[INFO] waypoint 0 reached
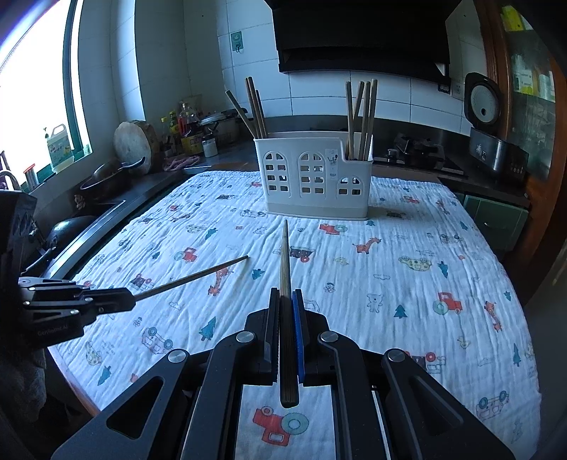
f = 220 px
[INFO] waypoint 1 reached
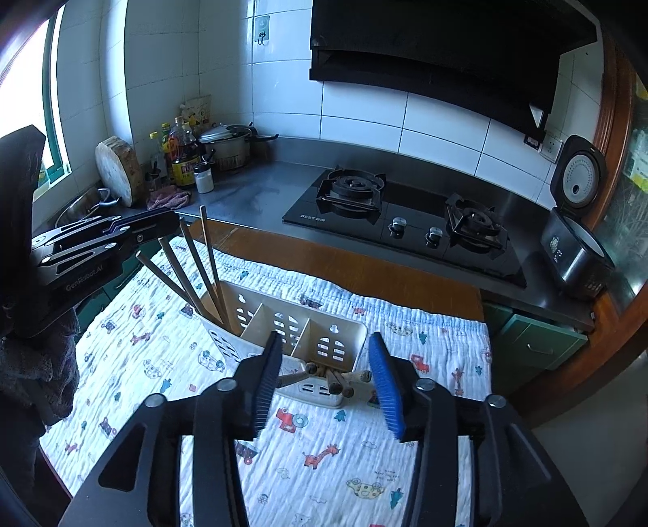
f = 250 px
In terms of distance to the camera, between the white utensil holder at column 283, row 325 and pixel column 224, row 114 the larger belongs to pixel column 224, row 114.
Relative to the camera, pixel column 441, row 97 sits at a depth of 62 centimetres.
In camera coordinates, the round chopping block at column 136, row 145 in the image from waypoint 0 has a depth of 77 centimetres.
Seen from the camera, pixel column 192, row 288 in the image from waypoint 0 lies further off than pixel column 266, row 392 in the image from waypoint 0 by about 11 centimetres.
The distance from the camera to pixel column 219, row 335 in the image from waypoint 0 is 21 centimetres.
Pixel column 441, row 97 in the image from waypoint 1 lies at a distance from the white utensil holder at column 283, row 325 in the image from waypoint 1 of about 86 centimetres.
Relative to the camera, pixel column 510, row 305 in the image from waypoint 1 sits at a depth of 53 centimetres.
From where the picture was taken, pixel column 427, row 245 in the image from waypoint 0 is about 29 centimetres away.
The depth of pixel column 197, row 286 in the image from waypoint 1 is 47 centimetres.
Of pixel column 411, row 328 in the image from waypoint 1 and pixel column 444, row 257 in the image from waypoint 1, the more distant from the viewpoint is pixel column 444, row 257 in the image from waypoint 1.
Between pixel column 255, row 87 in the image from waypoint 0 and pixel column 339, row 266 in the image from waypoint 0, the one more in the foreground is pixel column 339, row 266 in the image from waypoint 0.
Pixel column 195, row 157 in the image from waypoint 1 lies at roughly 78 centimetres from the camera.
